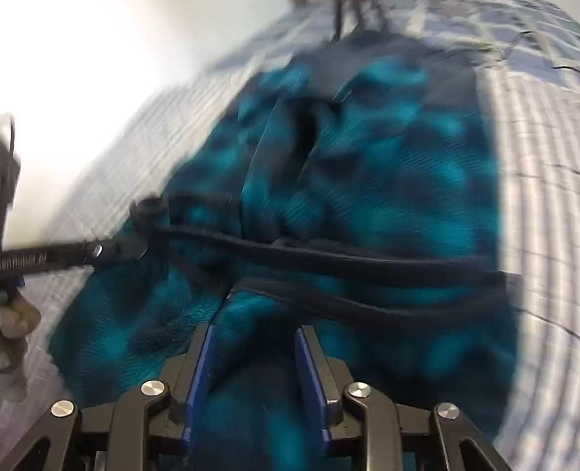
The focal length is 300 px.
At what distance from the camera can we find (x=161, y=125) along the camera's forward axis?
49.5cm

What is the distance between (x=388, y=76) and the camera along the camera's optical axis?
26.5 cm

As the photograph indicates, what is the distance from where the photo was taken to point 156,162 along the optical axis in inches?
15.94

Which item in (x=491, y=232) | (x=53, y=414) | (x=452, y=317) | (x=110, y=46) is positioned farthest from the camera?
(x=110, y=46)

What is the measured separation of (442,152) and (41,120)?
576mm

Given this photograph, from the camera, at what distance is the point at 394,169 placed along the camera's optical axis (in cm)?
19.9

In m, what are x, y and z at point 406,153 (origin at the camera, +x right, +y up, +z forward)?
(0.084, 0.059, 0.204)

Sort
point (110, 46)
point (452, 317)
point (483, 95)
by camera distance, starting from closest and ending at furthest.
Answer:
point (452, 317), point (483, 95), point (110, 46)

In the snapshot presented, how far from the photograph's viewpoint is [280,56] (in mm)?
588

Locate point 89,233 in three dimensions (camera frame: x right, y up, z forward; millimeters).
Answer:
(-271, 7, 354)

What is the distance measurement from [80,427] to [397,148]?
0.763 ft

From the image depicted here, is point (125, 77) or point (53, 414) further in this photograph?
point (125, 77)

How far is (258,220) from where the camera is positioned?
0.676ft

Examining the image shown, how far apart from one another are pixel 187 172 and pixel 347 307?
0.704 ft

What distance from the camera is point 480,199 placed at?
178 millimetres

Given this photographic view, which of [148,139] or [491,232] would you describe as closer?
[491,232]

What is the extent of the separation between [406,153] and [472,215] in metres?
0.065

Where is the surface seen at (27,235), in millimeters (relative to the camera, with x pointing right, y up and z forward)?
(-455, 8, 392)

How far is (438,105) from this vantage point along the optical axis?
23.2cm

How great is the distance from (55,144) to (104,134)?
0.348 feet

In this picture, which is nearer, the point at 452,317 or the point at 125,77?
the point at 452,317

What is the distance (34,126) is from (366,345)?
573 mm

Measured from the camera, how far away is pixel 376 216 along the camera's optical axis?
0.616 feet
